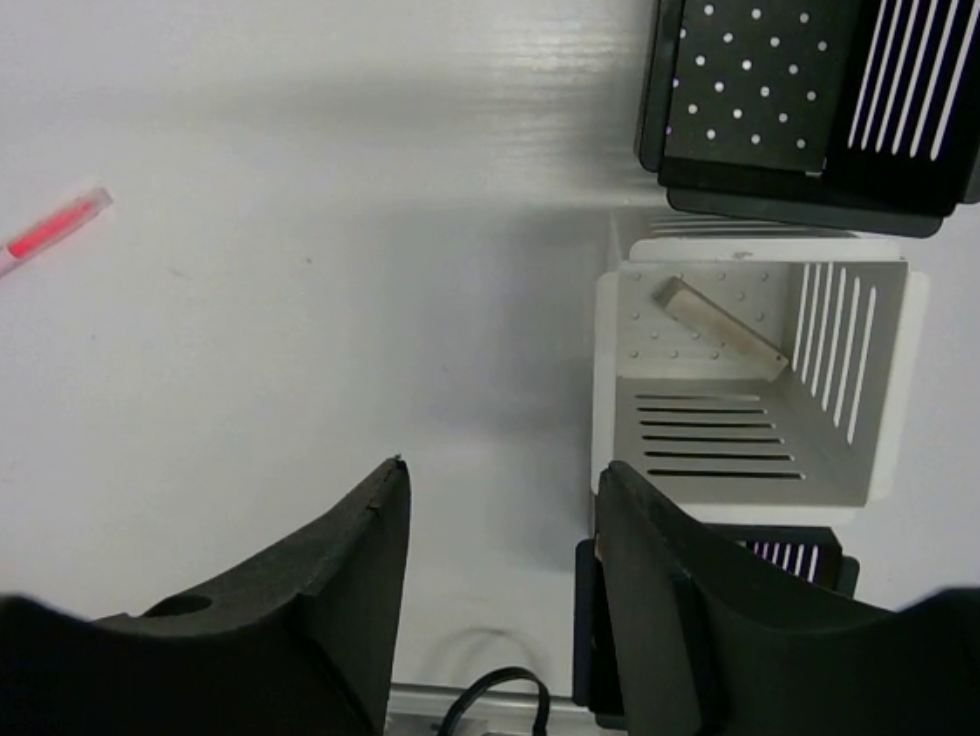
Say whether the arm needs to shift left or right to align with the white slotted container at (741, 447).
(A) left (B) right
B

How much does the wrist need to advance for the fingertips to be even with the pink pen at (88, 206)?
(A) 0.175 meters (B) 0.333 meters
A

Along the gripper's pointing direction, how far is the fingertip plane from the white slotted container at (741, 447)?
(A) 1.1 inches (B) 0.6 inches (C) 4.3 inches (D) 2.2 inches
D

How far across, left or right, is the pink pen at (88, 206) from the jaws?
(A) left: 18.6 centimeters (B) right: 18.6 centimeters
A

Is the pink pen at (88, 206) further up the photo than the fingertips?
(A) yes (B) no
A

